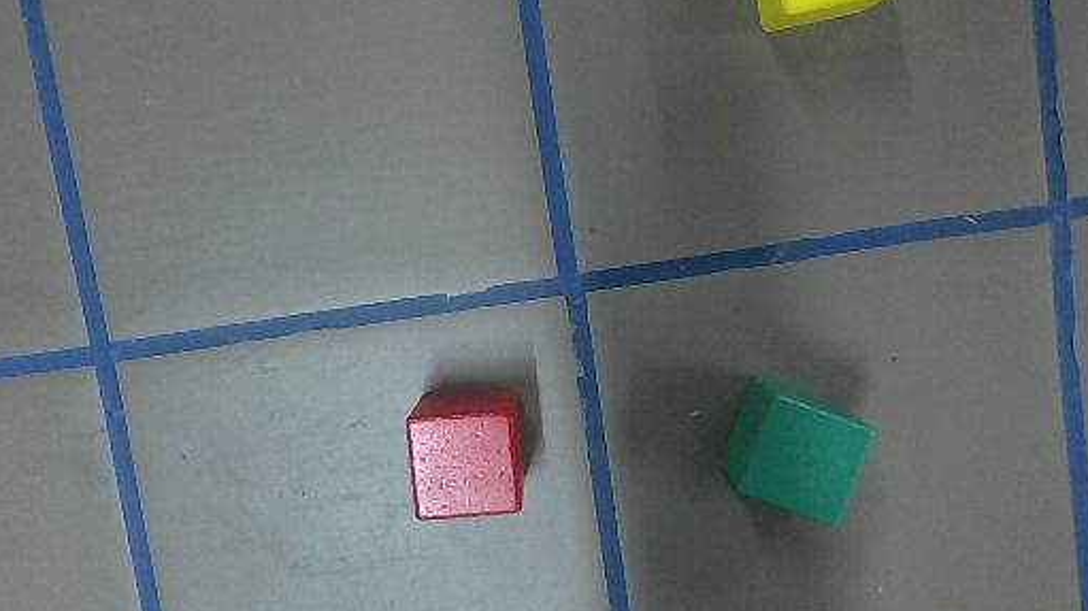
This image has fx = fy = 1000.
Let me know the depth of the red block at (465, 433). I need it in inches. 17.9 inches.
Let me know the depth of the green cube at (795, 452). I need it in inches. 17.5 inches.
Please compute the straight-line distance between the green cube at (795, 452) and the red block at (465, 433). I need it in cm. 14.8 centimetres.
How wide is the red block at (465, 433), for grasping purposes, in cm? 5.0 centimetres.
